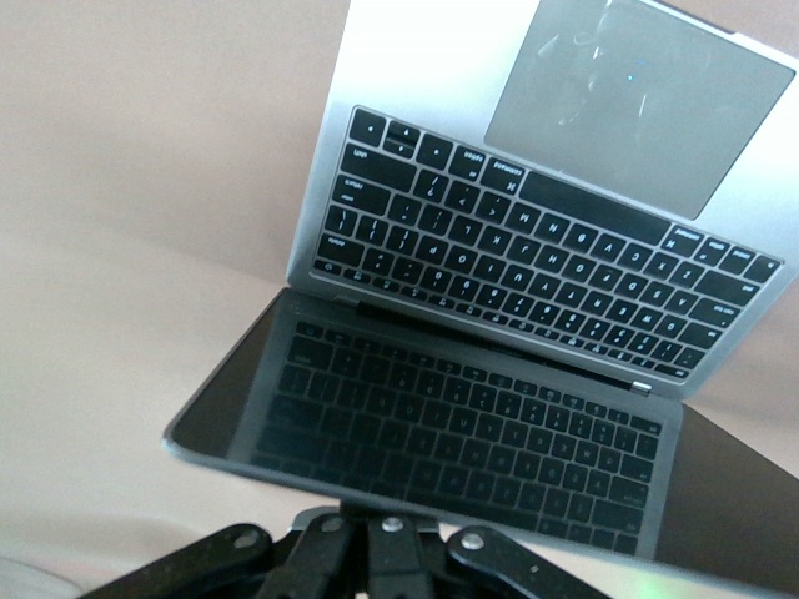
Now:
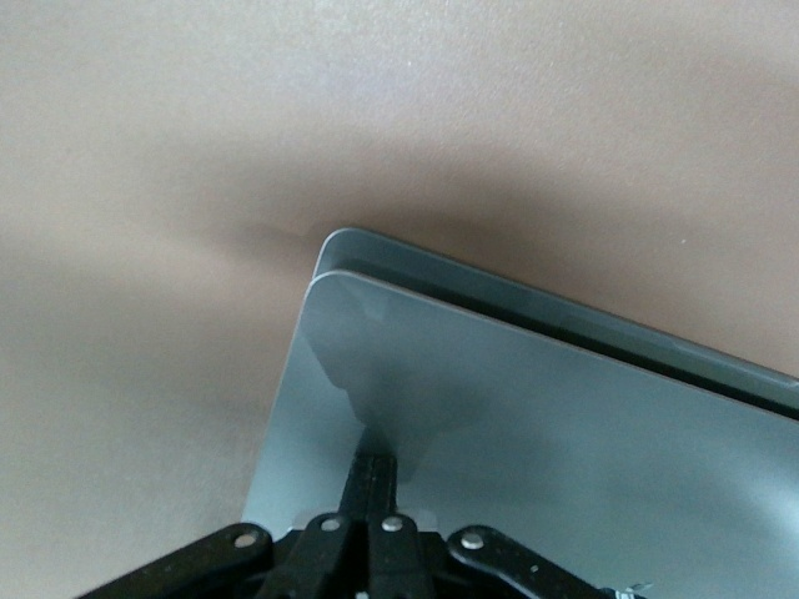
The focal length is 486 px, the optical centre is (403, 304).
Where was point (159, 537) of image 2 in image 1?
[249, 192]
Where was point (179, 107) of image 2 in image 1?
out of view
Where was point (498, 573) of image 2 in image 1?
on the gripper
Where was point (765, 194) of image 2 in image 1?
out of view
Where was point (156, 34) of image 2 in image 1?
out of view
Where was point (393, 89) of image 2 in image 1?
out of view
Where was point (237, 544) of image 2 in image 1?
on the gripper
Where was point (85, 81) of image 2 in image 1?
out of view
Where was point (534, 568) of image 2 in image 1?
on the gripper
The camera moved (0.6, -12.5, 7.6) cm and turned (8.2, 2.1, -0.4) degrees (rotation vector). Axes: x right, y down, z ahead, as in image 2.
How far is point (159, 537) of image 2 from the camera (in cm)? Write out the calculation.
Match in image 1: (249, 192)
Lens distortion: small
With the camera's turn undone = (249, 192) rotated by (-8.2, -2.1, 0.4) degrees = (233, 261)
Disparity in y = 261 - 537 = -276 px
Pixels from centre = 261 - 304 = -43 px
Depth = (focal length * move down - pixels from centre * move ahead) / disparity = (486 * (-12.5) - (-43) * 7.6) / (-276) = (-6075 - (-326.8)) / (-276) = -5748.2 / (-276) = 20.8 cm
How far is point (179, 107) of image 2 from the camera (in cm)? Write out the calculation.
Match in image 1: out of view, so can't triangulate
Estimated depth ~ 13.9 cm
